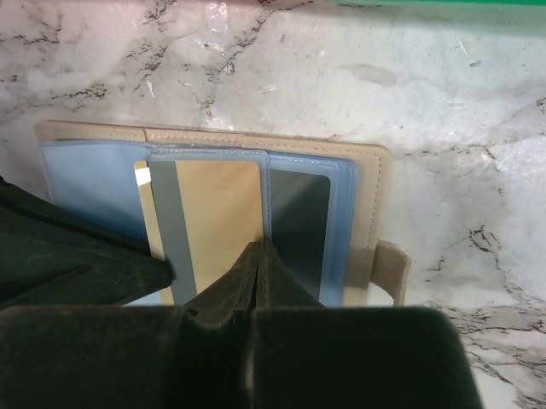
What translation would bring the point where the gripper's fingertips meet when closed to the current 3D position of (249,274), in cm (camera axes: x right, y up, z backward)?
(-0.2, -0.1, 4.6)

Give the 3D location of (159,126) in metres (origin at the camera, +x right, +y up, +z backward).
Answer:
(-0.051, 0.035, -0.146)

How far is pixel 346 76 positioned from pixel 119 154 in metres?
0.099

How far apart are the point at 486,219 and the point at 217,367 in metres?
0.119

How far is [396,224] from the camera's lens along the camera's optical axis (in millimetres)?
138

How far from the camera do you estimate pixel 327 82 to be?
12.1cm

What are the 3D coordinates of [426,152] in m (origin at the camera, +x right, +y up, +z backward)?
(0.056, 0.020, -0.123)

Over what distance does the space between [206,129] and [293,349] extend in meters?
0.123

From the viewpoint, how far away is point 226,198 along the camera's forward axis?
0.463 feet

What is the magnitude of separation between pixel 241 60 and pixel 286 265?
0.283 ft

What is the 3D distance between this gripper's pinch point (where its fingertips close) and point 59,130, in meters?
0.113

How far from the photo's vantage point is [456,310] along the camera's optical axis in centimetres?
14.9

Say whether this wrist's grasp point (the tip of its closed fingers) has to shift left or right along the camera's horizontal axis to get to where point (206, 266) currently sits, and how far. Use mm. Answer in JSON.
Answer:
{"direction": "left", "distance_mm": 26}

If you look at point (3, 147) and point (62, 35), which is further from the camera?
point (3, 147)

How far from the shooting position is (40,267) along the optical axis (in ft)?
0.438

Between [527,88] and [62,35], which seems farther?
[62,35]

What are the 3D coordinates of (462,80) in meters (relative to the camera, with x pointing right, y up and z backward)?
(0.062, 0.042, -0.110)

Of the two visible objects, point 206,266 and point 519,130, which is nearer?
point 519,130

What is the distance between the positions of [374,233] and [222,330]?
0.353ft

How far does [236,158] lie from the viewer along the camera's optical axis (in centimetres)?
13.5

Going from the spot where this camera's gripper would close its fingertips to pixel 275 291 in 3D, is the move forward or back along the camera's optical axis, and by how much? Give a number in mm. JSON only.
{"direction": "back", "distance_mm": 61}

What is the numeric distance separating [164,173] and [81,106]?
54 millimetres

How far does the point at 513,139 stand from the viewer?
0.114 metres

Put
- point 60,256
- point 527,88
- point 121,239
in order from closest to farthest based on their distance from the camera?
point 527,88 → point 60,256 → point 121,239

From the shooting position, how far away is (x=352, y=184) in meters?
0.129

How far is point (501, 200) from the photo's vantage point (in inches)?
4.86

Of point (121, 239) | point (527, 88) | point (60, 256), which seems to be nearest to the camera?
point (527, 88)
